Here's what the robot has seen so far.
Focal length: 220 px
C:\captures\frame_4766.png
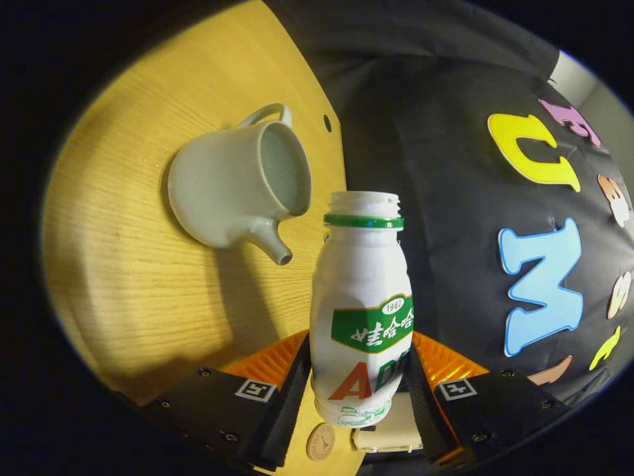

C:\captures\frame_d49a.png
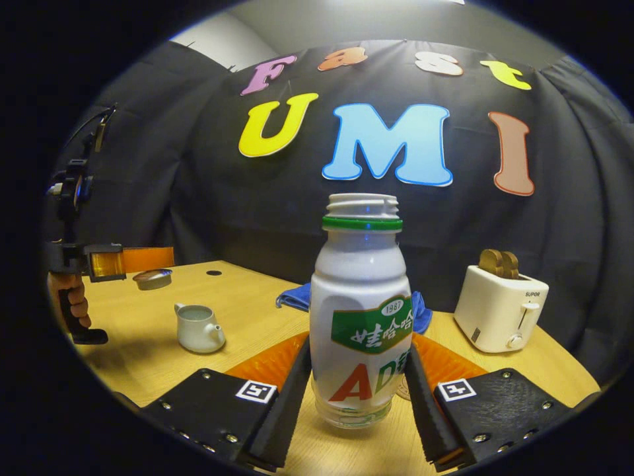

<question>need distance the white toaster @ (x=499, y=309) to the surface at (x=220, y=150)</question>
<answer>approx 101.7 cm</answer>
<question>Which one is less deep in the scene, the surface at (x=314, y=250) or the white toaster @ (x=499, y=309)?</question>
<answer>That would be the white toaster @ (x=499, y=309).</answer>
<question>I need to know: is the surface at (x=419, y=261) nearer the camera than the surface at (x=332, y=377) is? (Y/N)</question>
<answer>N</answer>
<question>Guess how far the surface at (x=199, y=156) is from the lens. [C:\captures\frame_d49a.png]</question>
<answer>Depth: 76.8 cm.</answer>
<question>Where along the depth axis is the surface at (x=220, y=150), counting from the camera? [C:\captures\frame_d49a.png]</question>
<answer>Maybe 73.2 cm.</answer>
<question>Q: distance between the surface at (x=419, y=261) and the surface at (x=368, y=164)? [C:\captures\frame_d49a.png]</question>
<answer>Around 31.6 cm, point to point.</answer>
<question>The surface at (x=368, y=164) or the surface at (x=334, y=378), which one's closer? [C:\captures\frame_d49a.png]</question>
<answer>The surface at (x=334, y=378) is closer.</answer>
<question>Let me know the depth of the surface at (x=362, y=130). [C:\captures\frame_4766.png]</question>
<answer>It's 49.4 cm away.</answer>
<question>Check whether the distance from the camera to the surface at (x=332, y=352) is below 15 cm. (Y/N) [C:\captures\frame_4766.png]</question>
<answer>Y</answer>
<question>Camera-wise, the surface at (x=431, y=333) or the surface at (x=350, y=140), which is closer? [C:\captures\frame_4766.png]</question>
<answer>The nearer one is the surface at (x=431, y=333).</answer>
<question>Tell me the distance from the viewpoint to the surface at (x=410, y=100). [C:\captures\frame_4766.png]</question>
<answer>42.5 cm or so.</answer>
